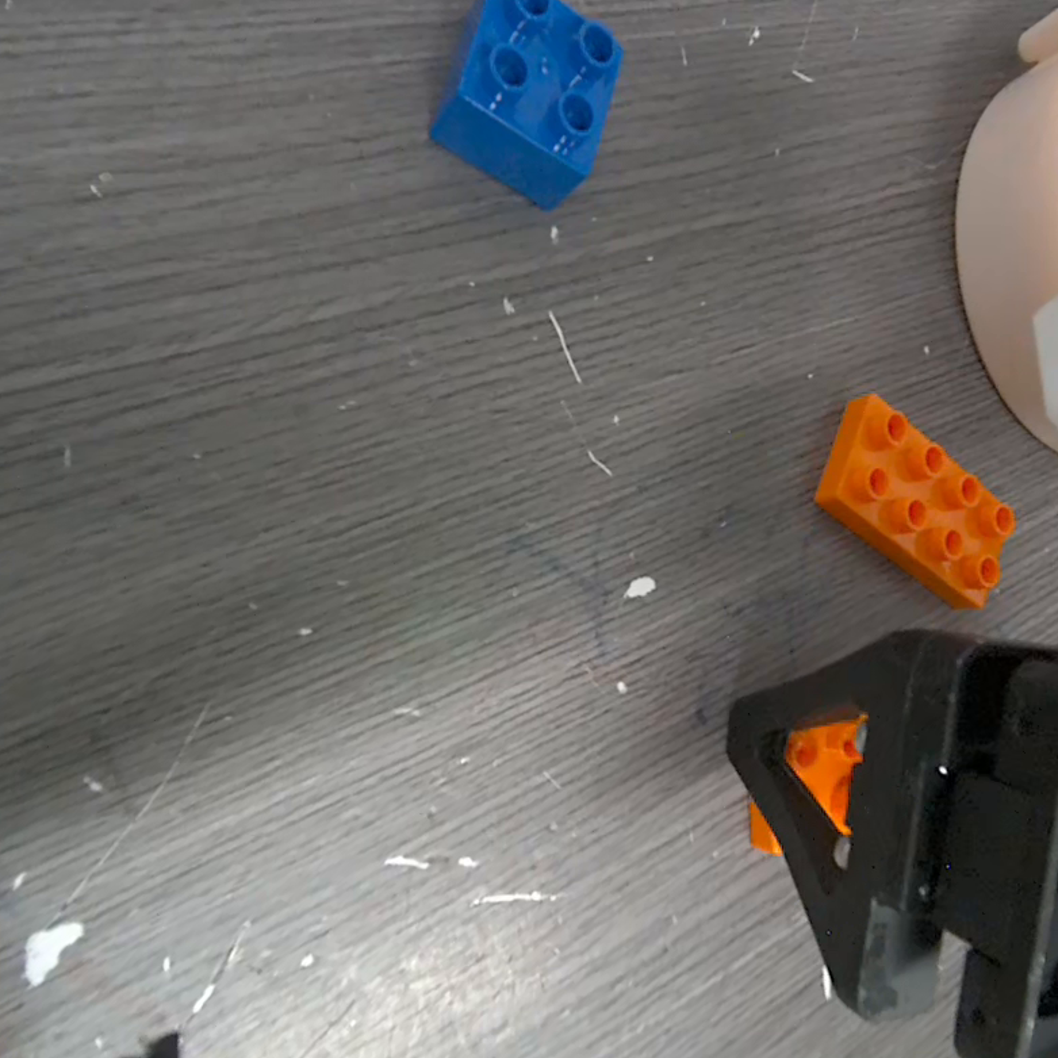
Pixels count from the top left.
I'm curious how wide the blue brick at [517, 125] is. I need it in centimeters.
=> Roughly 3.2 cm
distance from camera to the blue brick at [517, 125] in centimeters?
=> Roughly 18.8 cm
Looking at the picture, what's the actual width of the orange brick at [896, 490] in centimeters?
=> Roughly 3.1 cm
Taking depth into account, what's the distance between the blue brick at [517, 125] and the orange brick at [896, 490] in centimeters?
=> Roughly 13.4 cm
